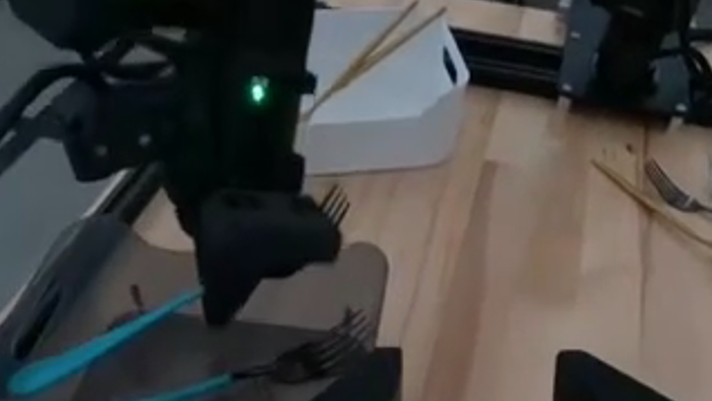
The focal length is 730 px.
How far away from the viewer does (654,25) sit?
63.1cm

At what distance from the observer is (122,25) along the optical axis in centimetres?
29.5

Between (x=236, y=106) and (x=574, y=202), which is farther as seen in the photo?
(x=574, y=202)

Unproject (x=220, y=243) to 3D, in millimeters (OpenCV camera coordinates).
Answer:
(-53, 17, 293)

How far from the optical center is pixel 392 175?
61.6cm

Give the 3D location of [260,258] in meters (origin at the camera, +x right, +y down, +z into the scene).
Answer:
(-0.038, 0.024, 0.300)

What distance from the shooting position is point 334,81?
0.650m

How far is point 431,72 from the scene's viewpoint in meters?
0.656

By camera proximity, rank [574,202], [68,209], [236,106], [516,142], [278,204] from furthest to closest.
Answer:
[68,209], [516,142], [574,202], [236,106], [278,204]

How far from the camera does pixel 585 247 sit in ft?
1.807

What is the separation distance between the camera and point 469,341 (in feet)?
1.582

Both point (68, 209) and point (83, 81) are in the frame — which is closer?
point (83, 81)

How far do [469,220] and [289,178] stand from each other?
24.7 centimetres

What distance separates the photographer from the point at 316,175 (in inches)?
24.18

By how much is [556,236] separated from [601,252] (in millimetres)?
37

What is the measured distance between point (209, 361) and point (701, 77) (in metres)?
0.535

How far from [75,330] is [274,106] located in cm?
23.5
